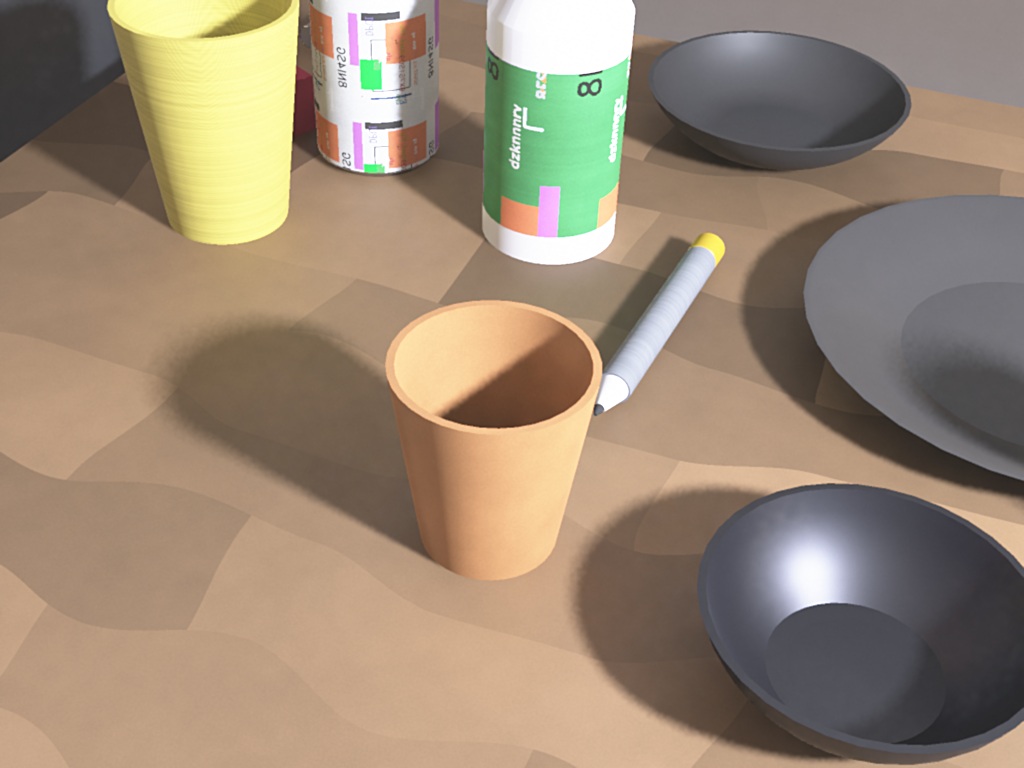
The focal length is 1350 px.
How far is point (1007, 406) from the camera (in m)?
0.582
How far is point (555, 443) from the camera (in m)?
0.453
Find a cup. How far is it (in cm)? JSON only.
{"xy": [488, 473], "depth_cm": 45.4}
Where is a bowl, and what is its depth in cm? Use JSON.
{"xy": [868, 622], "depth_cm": 48.4}
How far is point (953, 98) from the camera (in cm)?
81.6
